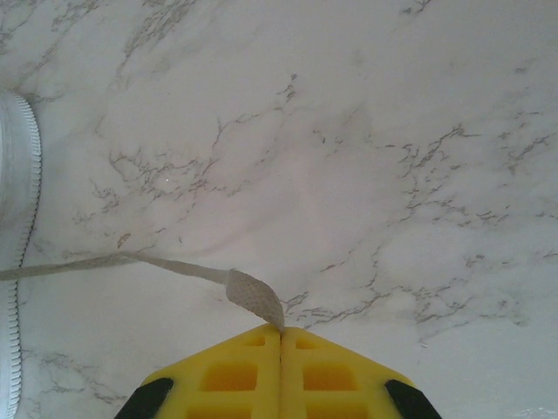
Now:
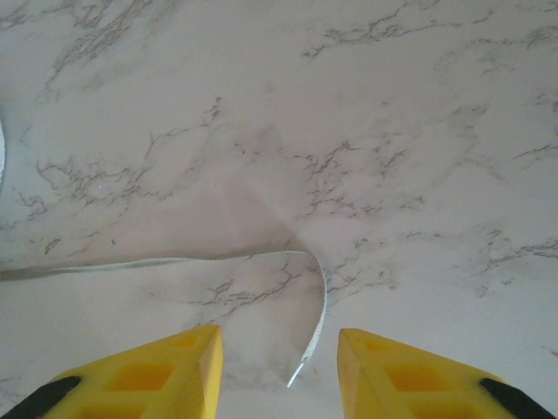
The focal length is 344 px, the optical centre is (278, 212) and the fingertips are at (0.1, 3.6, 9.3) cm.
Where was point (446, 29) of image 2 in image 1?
out of view
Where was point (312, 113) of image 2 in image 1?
[413, 88]
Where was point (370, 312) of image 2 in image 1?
[484, 352]
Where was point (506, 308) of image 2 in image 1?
out of view
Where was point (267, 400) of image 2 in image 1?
out of view
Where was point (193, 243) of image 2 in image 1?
[262, 246]
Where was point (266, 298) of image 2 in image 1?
[346, 318]
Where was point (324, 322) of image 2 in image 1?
[418, 356]
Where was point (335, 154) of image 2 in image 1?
[442, 142]
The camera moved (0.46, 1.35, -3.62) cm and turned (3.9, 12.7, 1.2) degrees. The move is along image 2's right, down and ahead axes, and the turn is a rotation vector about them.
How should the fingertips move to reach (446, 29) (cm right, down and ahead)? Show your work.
In image 1: out of view, so can't triangulate
Depth ≈ 21.5 cm
Right of the camera ≈ 10.6 cm
Down from the camera ≈ -11.6 cm
Offset = (right, down, depth) - fingertips = (10.6, -11.6, 21.5) - (0.1, 3.6, 9.3) = (10.5, -15.2, 12.2) cm
Between the fingers? no
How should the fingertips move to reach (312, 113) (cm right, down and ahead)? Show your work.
In image 1: (413, 88)
Lens distortion: small
Corrected for the turn = (413, 88) rotated by (-3.9, -12.7, -1.2) degrees = (327, 118)
Disparity in x = 327 - 312 = 15 px
Pixels from centre = 327 - 278 = 49 px
Depth = (focal length * move right - pixels from centre * move ahead) / disparity = (344 * 0.46 - 49 * (-3.62)) / 15 = (158.24 - (-177.38)) / 15 = 335.62 / 15 = 22.4 cm
Right of the camera = (x - centre x) * depth / focal length = (312 - 278) * 22.4 / 344 = 2.2 cm
Down from the camera = (y - centre y) * depth / focal length = (113 - 212) * 22.4 / 344 = -6.4 cm
Offset = (right, down, depth) - fingertips = (2.2, -6.4, 22.4) - (0.1, 3.6, 9.3) = (2.1, -10.0, 13.1) cm
Between the fingers? no
